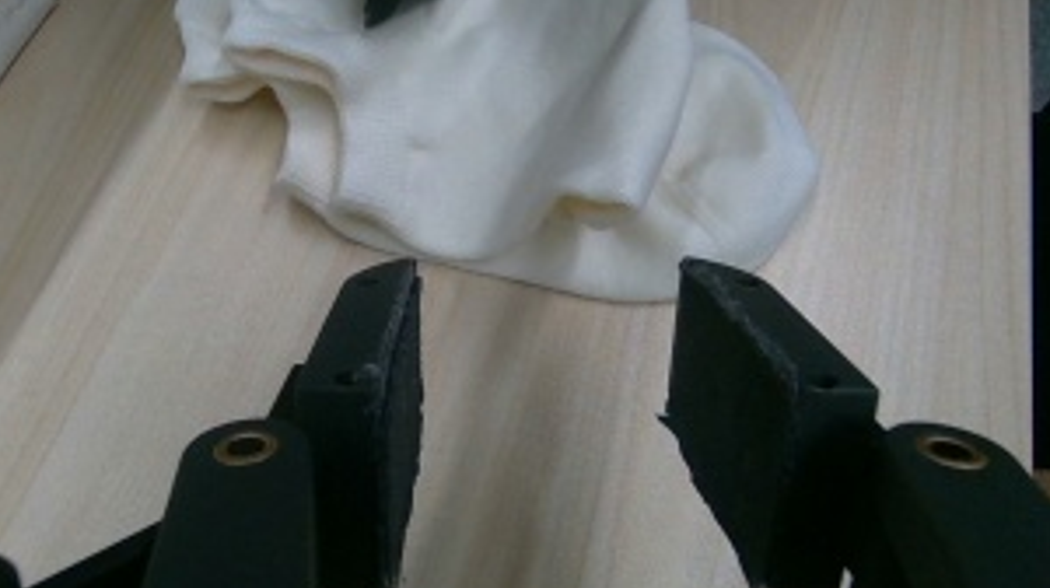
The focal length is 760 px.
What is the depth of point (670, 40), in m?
0.153
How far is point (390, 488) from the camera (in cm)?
7.6
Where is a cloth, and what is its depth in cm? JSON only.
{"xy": [547, 138], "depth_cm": 16.8}
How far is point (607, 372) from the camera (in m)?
0.159
